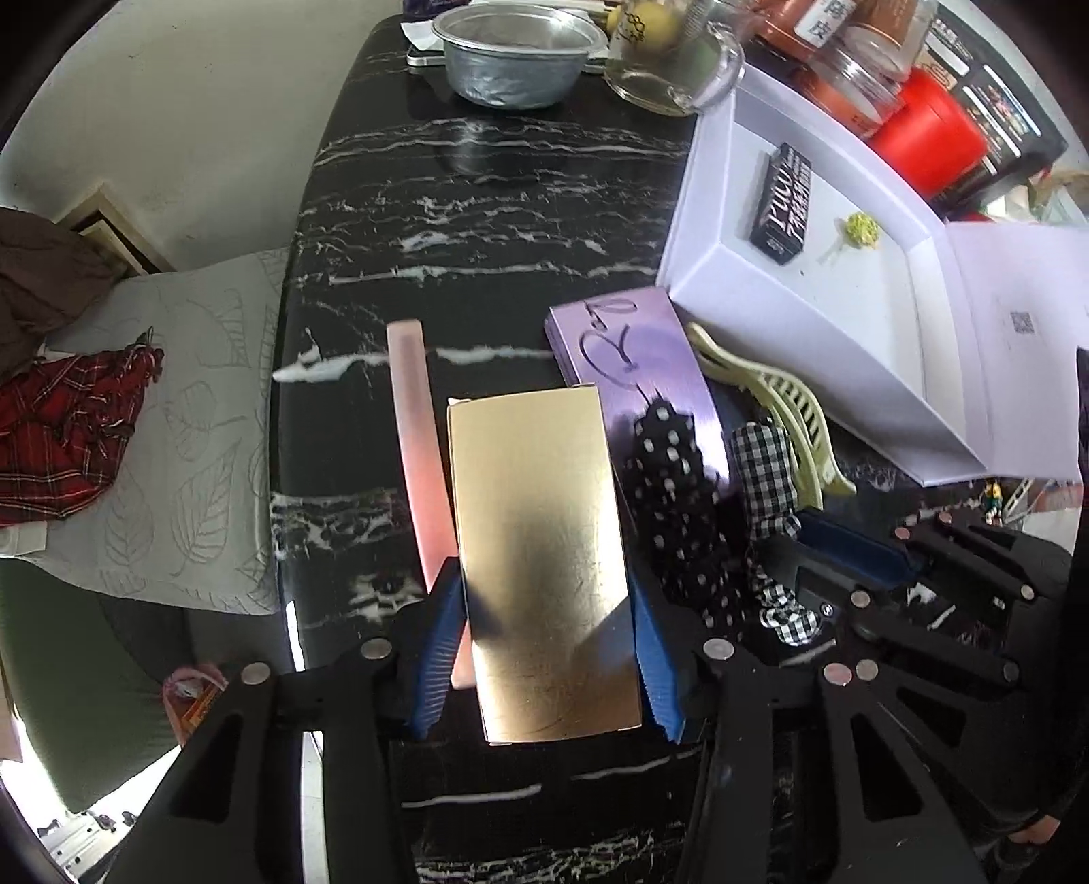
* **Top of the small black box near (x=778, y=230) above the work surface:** 0.024 m
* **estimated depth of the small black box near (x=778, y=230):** 0.171 m
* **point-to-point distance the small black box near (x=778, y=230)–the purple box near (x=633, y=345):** 0.122 m
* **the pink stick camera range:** 0.138 m
